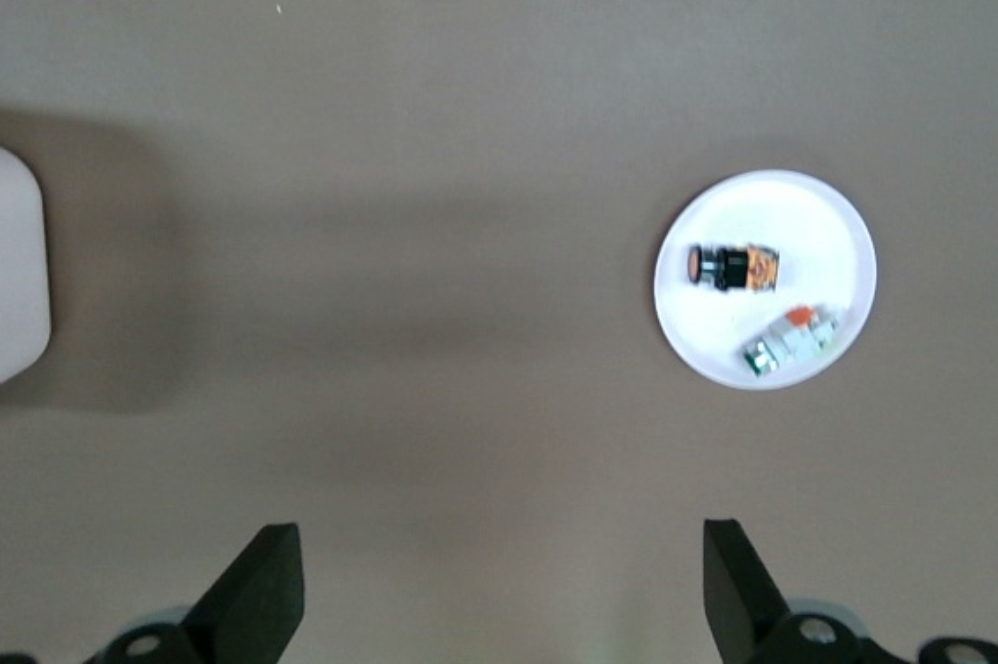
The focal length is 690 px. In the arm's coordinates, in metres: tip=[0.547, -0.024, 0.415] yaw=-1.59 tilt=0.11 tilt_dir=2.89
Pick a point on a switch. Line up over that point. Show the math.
Switch: pixel (734, 266)
Where the gripper would land: (541, 247)
Error right in the image ≈ 0.155 m
Error up in the image ≈ -0.013 m
Image right, in the arm's axes = (cos(yaw), sin(yaw)) = (cos(-1.59), sin(-1.59)) = (-0.019, -1.000)
Image up, in the arm's axes = (-sin(yaw), cos(yaw)) = (1.000, -0.019)
Move = error right × image right + error up × image up = 0.155 × (-0.019, -1.000) + (-0.013) × (1.000, -0.019) = (-0.016, -0.155) m
Goal = tip + move = (0.547, -0.024) + (-0.016, -0.155) = (0.531, -0.179) m
Length of the move = √((-0.016)² + (-0.155)²) = 0.156 m
Lined up before the move (within 0.02 m)? 0.156 ≥ 0.02, so no
